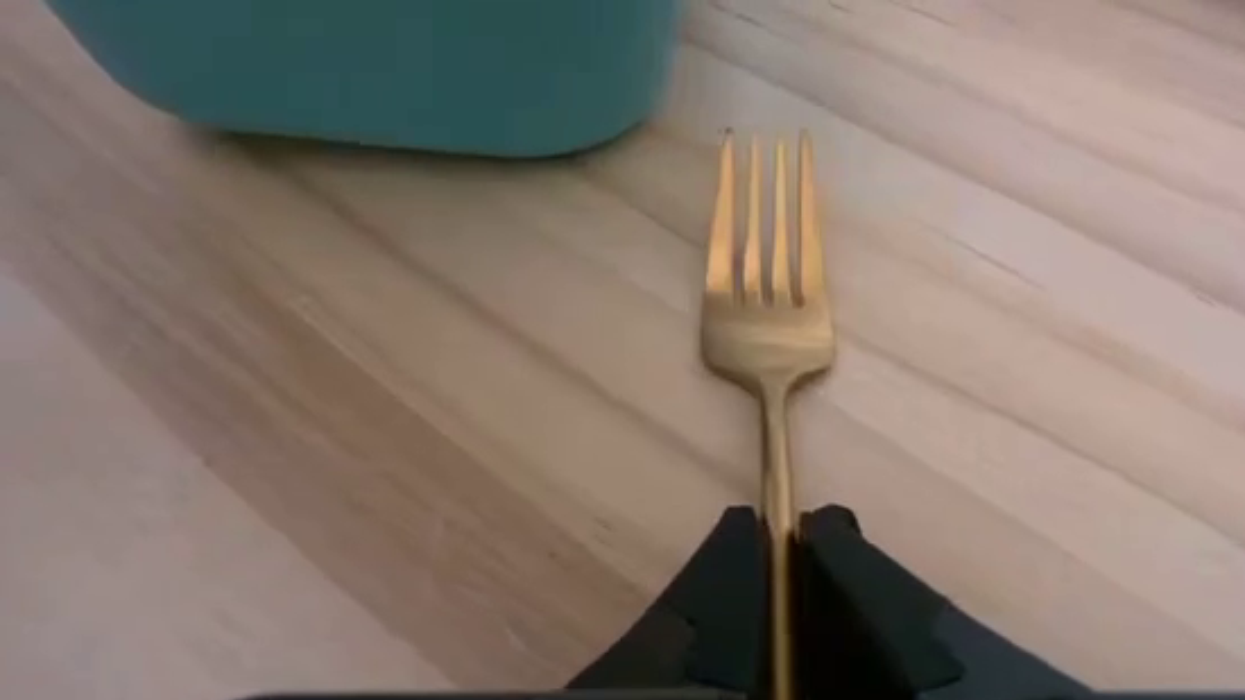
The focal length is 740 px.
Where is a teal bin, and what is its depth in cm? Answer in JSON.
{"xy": [406, 69], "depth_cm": 13.2}
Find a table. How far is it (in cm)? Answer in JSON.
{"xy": [270, 454], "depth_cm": 11.8}
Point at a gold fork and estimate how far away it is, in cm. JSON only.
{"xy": [768, 295], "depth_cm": 13.7}
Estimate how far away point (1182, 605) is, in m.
0.110
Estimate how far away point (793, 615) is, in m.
0.104
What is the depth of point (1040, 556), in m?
0.114
